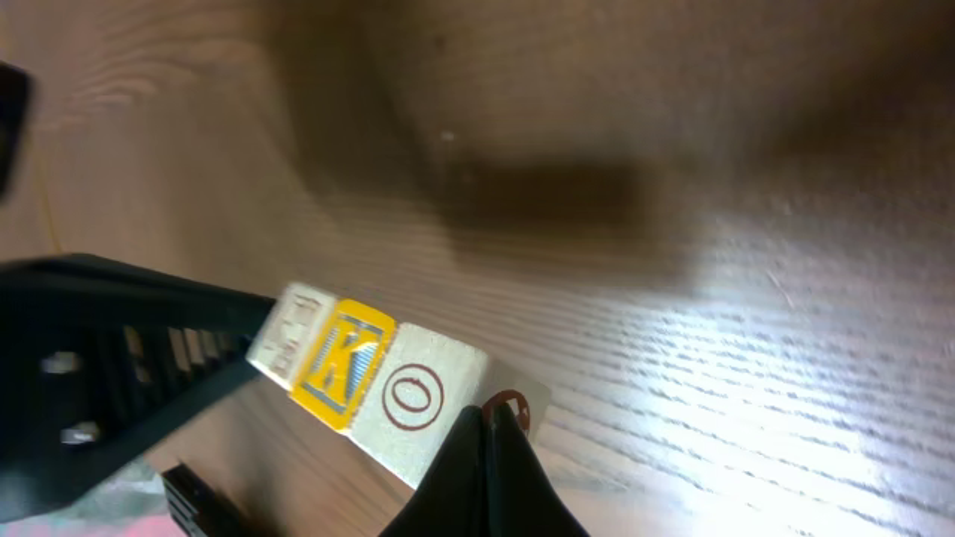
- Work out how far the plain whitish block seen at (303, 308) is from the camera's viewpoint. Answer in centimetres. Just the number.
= 15.2
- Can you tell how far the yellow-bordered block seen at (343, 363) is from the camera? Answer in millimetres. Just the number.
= 134
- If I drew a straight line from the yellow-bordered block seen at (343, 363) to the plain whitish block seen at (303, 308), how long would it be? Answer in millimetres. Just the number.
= 29
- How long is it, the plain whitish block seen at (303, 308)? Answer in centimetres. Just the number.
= 3.0
